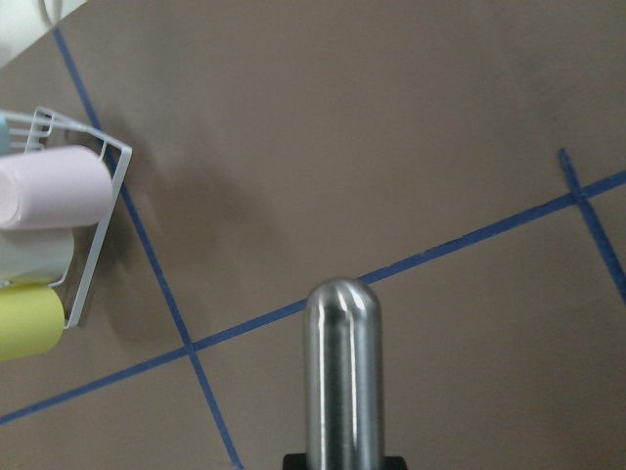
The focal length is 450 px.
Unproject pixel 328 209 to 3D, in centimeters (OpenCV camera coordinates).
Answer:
(1.4, -2.7, 43.0)

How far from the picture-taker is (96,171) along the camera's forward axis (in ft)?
1.334

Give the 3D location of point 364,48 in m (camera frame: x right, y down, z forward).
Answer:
(0.046, -0.170, 0.408)

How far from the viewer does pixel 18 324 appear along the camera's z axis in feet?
1.330

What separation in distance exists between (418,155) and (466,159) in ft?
0.133

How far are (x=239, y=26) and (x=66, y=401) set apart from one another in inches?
18.76

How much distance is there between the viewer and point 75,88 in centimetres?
50.9

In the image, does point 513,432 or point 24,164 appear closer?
point 24,164

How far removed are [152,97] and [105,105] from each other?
61 millimetres

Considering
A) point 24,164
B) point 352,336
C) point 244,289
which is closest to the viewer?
point 352,336

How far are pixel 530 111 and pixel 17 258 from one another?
0.448m

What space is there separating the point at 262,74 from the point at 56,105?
0.258 m

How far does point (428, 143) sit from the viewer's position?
1.304 feet

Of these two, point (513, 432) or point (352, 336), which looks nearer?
point (352, 336)

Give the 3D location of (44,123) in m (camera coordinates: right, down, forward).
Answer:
(-0.302, -0.128, 0.509)

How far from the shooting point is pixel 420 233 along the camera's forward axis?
406 mm

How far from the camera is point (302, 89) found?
0.428m

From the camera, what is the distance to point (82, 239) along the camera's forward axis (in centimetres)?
52.1

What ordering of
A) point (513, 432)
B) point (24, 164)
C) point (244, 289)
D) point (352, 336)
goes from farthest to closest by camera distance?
1. point (244, 289)
2. point (513, 432)
3. point (24, 164)
4. point (352, 336)

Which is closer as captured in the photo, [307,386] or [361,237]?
[307,386]

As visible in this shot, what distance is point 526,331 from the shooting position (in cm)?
38.5

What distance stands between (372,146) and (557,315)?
0.212 metres

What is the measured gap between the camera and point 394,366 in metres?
0.422
